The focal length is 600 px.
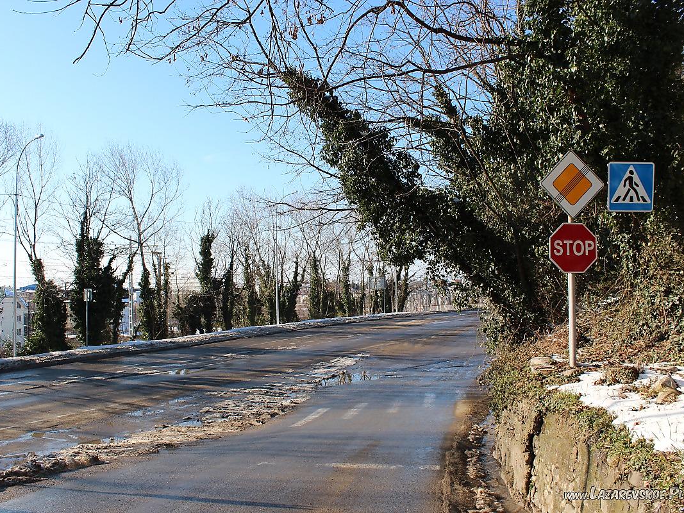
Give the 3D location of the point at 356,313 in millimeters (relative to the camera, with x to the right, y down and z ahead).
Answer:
(1481, 6057, 63055)

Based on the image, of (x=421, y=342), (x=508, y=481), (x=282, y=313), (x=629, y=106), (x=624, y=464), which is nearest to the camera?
(x=624, y=464)

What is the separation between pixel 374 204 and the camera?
13952mm

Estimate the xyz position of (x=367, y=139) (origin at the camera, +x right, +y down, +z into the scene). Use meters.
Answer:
(0.49, -2.25, 11.49)

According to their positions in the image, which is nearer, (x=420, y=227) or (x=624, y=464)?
(x=624, y=464)

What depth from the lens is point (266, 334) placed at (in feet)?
111

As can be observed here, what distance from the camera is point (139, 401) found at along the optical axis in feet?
41.3

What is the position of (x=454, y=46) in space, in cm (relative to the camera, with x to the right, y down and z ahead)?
(200, -375, 1072)

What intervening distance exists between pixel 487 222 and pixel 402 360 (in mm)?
8345

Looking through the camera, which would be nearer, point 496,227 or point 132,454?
point 132,454

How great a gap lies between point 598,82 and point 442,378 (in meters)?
8.89

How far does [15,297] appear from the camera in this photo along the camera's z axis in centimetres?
2575

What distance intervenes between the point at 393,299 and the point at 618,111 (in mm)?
59350

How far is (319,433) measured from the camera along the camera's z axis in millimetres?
9158

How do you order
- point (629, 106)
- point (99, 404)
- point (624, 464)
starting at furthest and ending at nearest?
point (99, 404), point (629, 106), point (624, 464)

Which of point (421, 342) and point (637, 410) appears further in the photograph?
point (421, 342)

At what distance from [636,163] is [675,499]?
4.98m

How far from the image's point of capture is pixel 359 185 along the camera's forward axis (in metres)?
13.8

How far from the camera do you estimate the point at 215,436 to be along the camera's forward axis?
9213 mm

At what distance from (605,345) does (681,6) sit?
5239mm

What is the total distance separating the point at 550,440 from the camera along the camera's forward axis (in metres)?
5.57

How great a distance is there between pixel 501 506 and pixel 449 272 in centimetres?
844

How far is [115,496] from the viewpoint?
5.90 metres
